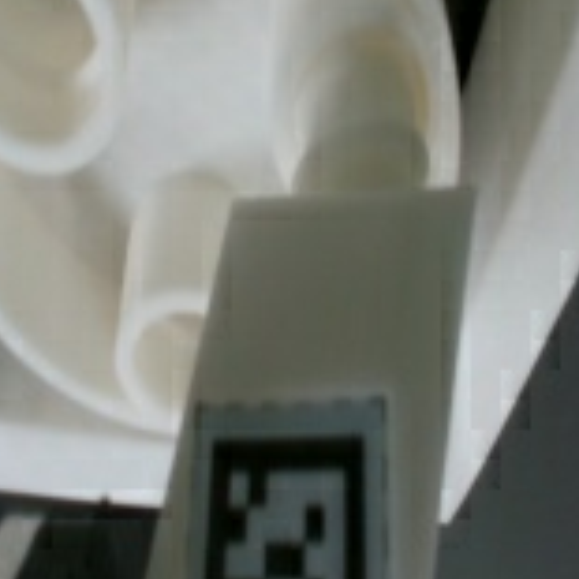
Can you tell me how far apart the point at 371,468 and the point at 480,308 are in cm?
6.5

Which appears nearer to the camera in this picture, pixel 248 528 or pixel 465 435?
pixel 248 528

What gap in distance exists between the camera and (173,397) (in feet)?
0.486

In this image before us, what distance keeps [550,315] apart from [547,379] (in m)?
0.077

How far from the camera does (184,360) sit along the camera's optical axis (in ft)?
0.496

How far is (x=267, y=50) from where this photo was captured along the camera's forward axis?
0.121 meters

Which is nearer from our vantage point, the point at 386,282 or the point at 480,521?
the point at 386,282

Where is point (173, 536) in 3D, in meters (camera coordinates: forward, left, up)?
(0.077, 0.015, -0.018)

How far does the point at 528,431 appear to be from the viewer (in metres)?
0.214

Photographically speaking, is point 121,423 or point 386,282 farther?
point 121,423

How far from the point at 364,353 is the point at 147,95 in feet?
0.225

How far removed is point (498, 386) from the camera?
5.71 inches

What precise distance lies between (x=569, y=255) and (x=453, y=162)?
31 millimetres

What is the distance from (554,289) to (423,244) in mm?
56

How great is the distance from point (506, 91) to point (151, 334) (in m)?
0.086

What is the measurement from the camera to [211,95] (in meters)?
0.128

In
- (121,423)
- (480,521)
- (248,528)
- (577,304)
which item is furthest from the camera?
(480,521)

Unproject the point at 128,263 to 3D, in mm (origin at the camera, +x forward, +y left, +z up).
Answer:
(138, 37, 3)

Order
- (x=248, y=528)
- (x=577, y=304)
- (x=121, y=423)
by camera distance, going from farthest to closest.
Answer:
(x=577, y=304), (x=121, y=423), (x=248, y=528)

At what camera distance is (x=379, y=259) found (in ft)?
0.276

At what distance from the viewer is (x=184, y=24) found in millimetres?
120

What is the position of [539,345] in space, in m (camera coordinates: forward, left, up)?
(0.134, -0.058, -0.007)

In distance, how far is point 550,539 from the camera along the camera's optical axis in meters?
0.256
